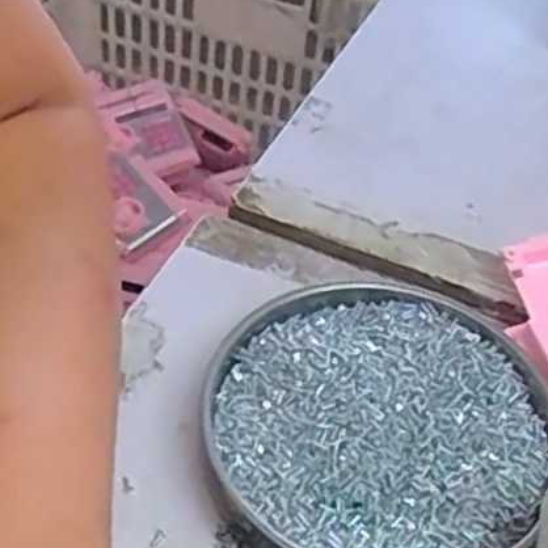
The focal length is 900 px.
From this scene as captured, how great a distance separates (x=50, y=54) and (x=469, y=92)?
0.308 meters

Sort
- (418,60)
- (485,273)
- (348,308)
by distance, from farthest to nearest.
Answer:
(418,60) → (485,273) → (348,308)

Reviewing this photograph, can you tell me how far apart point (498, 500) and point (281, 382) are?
0.093 meters

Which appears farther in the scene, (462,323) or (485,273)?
(485,273)

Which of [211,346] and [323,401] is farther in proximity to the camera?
[211,346]

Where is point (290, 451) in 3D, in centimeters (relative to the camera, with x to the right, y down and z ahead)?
(0.7, 6.5, 33.0)

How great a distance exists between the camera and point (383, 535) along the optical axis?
12.29 inches

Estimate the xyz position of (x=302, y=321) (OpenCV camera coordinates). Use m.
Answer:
(0.012, 0.020, 0.373)

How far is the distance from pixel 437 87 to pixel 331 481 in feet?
1.041

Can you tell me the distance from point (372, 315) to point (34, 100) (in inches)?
6.18

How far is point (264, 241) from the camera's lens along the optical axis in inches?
17.06

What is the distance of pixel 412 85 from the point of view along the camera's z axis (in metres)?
0.560

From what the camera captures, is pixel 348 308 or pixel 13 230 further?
pixel 348 308

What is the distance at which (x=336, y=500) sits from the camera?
0.324m

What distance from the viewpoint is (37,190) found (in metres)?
0.303

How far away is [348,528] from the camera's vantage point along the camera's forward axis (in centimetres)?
31.4

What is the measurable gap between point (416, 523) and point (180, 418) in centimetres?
9.9

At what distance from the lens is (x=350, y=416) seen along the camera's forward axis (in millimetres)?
342

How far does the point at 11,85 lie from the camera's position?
320mm

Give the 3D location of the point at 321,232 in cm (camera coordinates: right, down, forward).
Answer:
(2.4, -2.0, 43.4)

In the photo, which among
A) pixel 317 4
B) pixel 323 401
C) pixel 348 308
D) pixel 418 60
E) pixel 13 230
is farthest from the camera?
pixel 317 4

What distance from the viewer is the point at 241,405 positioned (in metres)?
0.343

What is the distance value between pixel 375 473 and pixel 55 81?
0.183m
